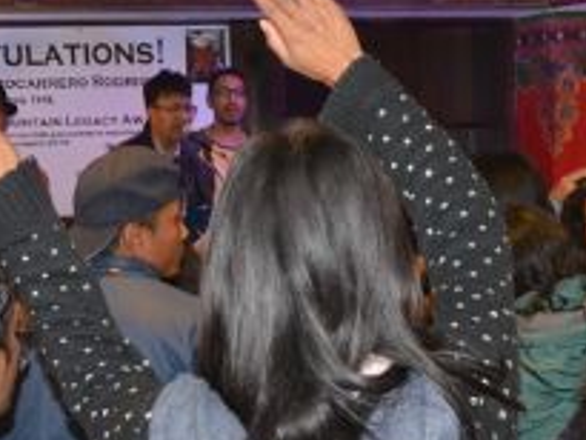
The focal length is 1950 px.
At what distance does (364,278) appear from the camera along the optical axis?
170 centimetres

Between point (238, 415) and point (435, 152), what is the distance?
340 mm

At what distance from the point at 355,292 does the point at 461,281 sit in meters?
0.21

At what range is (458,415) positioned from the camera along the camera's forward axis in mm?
1739

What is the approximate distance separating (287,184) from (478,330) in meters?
0.28

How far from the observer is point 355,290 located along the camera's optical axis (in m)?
1.70

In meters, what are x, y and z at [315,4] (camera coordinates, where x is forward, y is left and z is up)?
(1.85, -0.02, 0.20)

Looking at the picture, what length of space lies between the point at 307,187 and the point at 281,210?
30 mm

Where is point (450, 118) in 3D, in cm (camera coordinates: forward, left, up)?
(1131, -91, 59)

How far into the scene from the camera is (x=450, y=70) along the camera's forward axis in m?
11.2

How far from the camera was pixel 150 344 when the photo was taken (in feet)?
9.60

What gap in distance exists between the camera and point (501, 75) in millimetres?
11289

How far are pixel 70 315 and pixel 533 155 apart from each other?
955cm

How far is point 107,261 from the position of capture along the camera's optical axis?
3.38 meters

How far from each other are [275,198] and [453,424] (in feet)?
0.85

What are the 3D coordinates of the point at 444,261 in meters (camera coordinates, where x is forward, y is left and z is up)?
(1.88, -0.15, -0.04)

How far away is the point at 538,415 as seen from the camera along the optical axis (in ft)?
11.0

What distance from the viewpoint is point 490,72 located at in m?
11.3
